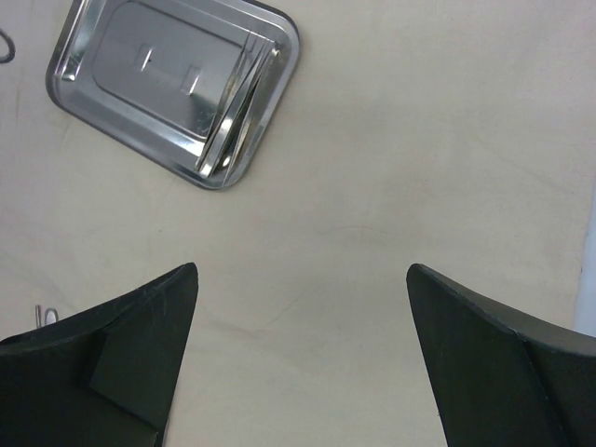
From the camera, how far is the spot at pixel (x=214, y=352) (millimetres)? Tell me briefly.

331 millimeters, roughly.

Say the depth of the spot at pixel (x=85, y=209). [millimetres] Tell me briefly.

368 millimeters.

please estimate depth for the tray located at (x=112, y=93)
[millimetres] Answer in a sentence.

It's 355 millimeters away.

i need the depth for the spot at pixel (x=249, y=190)
[millimetres] Tell me briefly.

Roughly 319 millimeters from the viewpoint.

Along the viewing direction, how far away is the spot at pixel (x=493, y=74) (millimetres)? Tell me briefly.

265 millimeters, roughly.

What distance separates the spot at pixel (x=324, y=154) from the camera (millimetres)? Answer in a sentence.

The camera is 300 millimeters from the spot at pixel (x=324, y=154).

